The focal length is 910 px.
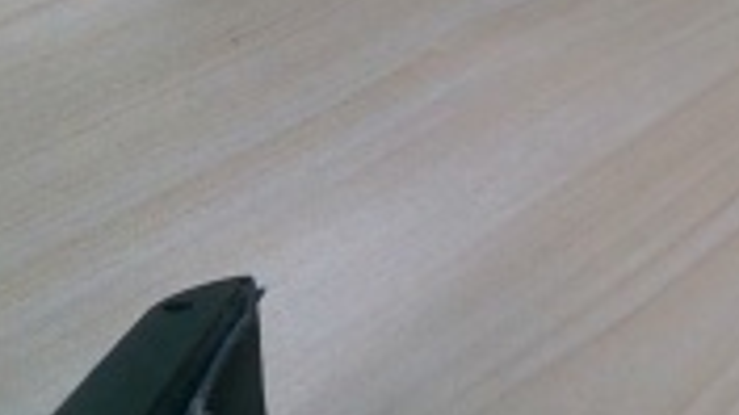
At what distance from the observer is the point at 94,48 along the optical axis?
0.17 metres

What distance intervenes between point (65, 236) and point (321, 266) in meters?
0.04

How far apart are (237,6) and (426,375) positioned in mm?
83

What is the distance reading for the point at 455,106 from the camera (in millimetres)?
180

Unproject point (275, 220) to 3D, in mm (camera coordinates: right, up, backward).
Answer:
(-16, -2, -160)

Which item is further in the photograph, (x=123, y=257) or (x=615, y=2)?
(x=615, y=2)

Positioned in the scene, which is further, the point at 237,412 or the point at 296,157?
the point at 296,157

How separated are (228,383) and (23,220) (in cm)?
7.8

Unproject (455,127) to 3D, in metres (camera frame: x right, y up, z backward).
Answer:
(0.017, 0.015, -0.178)

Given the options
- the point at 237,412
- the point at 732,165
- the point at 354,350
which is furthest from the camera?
the point at 732,165

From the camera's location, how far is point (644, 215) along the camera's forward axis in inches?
6.84

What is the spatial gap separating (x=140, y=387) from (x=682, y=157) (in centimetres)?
13.7

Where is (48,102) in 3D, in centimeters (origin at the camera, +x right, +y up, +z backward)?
(-5.5, 1.8, -16.5)

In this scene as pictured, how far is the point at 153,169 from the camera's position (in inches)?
6.37

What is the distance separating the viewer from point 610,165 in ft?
0.59

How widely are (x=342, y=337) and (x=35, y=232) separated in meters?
0.05

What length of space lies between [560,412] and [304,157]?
6.4cm

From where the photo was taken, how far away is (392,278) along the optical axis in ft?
0.52

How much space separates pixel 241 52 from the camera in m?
0.18

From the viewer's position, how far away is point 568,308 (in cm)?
16.0

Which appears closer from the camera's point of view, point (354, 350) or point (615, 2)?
point (354, 350)

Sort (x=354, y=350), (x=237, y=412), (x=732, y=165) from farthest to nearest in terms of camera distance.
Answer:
1. (x=732, y=165)
2. (x=354, y=350)
3. (x=237, y=412)

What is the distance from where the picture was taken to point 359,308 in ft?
0.50
